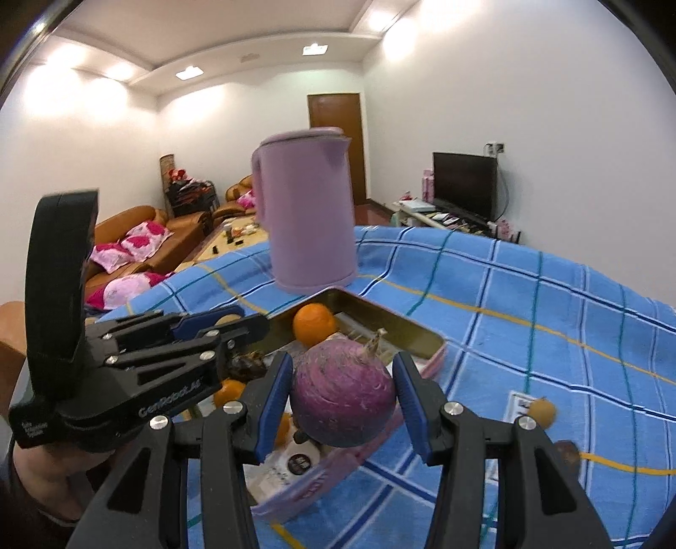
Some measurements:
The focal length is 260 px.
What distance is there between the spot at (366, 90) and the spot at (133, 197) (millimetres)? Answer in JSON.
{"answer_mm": 3963}
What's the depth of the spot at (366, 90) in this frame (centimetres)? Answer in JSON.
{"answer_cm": 330.9}
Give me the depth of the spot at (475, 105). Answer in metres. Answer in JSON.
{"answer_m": 1.409}
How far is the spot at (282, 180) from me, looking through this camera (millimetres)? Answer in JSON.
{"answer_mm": 313}
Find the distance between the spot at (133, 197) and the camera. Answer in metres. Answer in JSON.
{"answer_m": 2.620}
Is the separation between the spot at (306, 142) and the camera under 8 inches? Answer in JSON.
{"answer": false}
